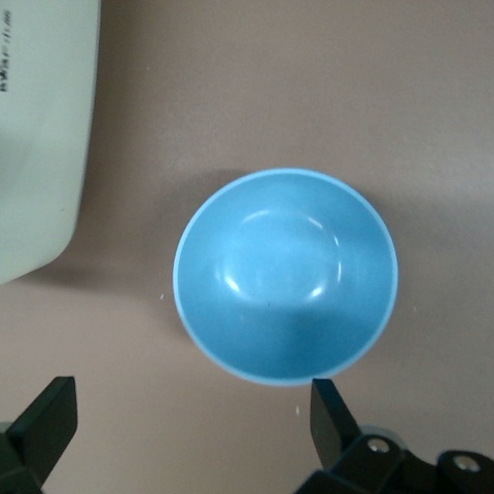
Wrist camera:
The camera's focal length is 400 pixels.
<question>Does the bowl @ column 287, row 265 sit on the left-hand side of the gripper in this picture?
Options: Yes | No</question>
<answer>No</answer>
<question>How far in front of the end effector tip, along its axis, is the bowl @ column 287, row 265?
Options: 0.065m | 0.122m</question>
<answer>0.122m</answer>
